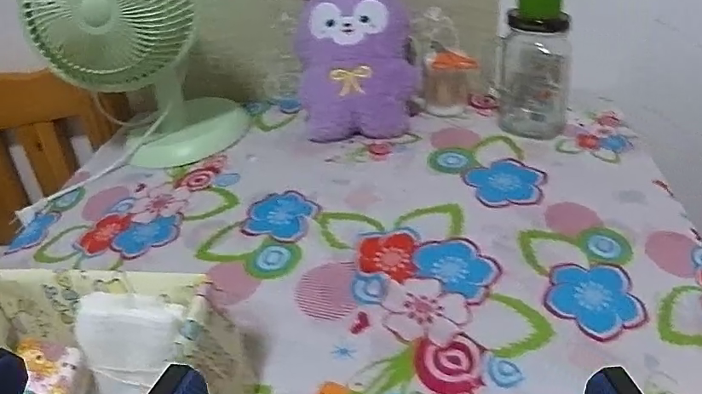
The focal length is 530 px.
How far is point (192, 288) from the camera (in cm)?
27.0
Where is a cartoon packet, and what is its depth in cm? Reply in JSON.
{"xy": [46, 380], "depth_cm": 25.1}
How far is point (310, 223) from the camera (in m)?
0.475
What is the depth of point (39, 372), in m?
0.253
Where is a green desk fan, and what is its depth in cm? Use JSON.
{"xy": [110, 10], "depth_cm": 43.3}
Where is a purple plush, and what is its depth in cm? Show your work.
Pixel: (353, 53)
Edges: (298, 56), (411, 49)
Size in the image = √((411 - 298)² + (56 - 49)²) = 113 px
Actual size ≈ 13.3 cm
Distance = focal length × actual size / size in the image = 530 × 13.3 / 113 = 62.4 cm
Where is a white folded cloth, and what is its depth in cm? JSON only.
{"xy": [127, 329], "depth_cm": 25.6}
